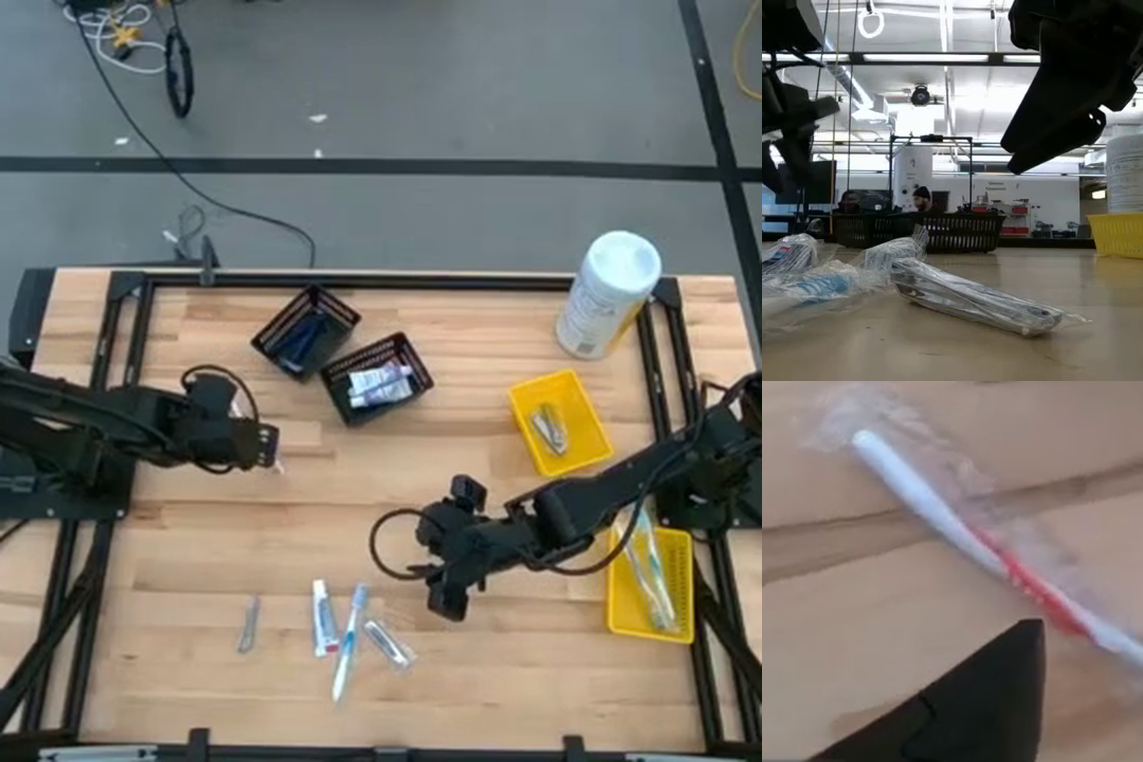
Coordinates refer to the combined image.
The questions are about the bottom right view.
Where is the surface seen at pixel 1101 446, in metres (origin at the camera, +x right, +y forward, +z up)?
(0.048, 0.189, 0.041)

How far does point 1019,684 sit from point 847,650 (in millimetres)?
106

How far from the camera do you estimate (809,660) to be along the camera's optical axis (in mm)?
186

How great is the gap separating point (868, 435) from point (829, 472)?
16 millimetres

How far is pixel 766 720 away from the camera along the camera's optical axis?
0.604ft

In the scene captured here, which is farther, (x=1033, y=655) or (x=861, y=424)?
(x=861, y=424)

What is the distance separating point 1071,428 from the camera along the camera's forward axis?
0.625 ft

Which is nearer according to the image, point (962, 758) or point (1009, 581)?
point (962, 758)

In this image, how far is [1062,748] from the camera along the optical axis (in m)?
0.18

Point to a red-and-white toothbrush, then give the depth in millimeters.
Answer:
(1038, 587), 184 millimeters

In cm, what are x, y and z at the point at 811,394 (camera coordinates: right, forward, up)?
(-4.2, 19.6, 5.4)

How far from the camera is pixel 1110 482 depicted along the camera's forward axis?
0.19 m

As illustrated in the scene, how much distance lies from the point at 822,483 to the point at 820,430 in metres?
0.02

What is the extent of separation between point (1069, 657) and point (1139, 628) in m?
0.02

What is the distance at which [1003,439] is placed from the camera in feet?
0.63

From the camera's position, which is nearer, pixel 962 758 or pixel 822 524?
pixel 962 758

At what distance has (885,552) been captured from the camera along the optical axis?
0.19 meters

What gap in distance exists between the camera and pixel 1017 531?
0.613 ft
